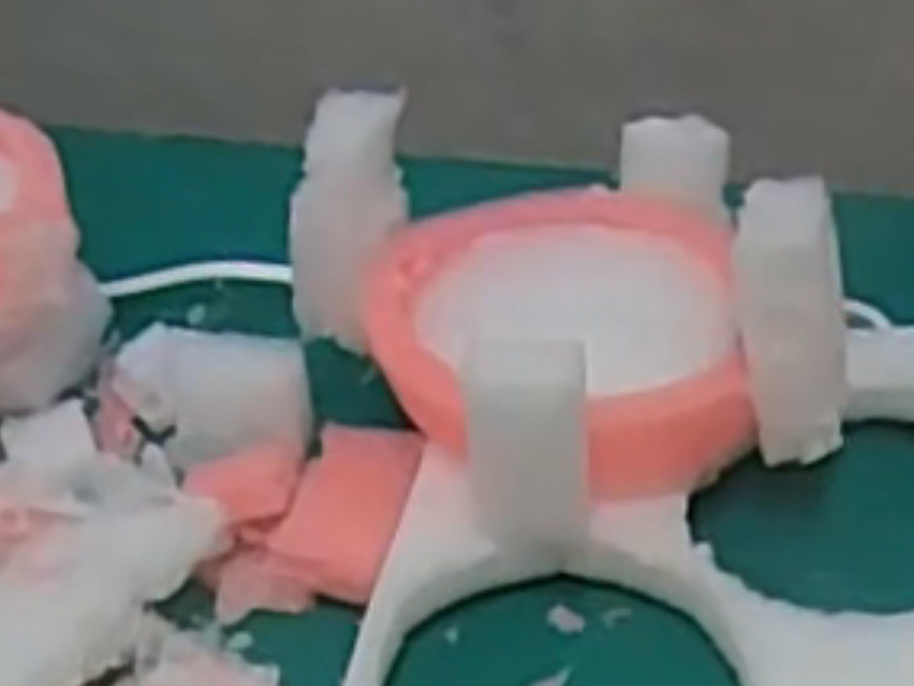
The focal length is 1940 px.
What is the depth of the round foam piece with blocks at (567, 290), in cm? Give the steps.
Edges: (297, 315), (847, 315)
True span ≈ 13.5 cm
Span in pixels = 847 − 297 = 550 px
Depth = focal length × true span / span in pixels = 1940 × 13.5 / 550 = 47.6 cm
